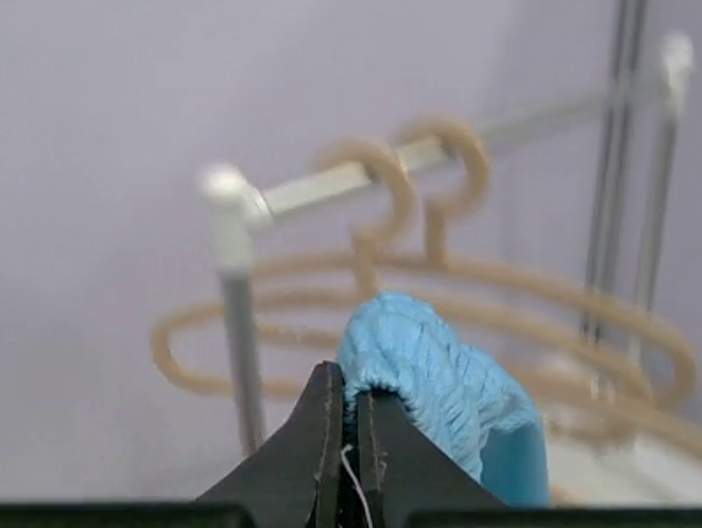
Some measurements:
Input: The blue fabric at (445, 394) is how far from the camera? Give it in cm. Round it.
Output: Approximately 13 cm.
Input: Pixel (7, 0) is how far from the camera? Give it in cm. Round it.
Output: Approximately 61 cm.
Input: Pixel (561, 449) is how far from the camera? Give it in cm. Round it.
Output: Approximately 94 cm.
Input: Pixel (378, 140) is how far from the camera? Give it in cm. Round it.
Output: Approximately 83 cm.
